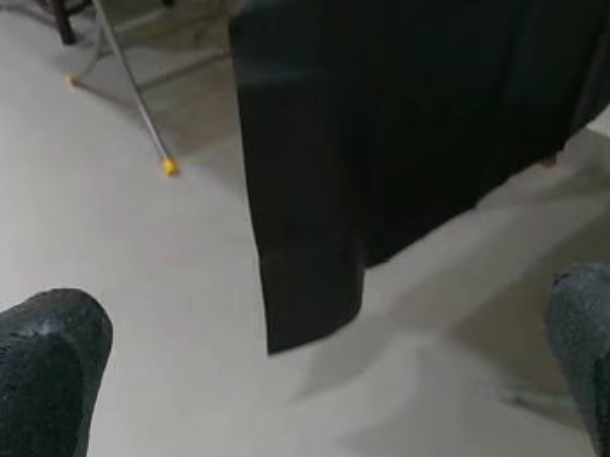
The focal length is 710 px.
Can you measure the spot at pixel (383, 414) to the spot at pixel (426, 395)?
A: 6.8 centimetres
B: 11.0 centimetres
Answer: A
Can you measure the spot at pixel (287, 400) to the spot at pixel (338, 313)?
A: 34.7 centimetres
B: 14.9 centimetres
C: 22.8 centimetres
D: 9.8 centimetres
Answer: B
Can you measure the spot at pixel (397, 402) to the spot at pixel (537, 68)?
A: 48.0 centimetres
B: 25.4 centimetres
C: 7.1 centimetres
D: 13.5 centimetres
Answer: A
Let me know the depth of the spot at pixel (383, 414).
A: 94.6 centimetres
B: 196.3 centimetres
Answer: A
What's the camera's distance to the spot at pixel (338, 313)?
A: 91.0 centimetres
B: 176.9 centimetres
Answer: A
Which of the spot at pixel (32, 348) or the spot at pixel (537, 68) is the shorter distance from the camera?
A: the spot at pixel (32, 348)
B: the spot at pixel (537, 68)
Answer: A
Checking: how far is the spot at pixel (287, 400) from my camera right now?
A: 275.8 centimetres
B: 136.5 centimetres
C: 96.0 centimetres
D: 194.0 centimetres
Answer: C
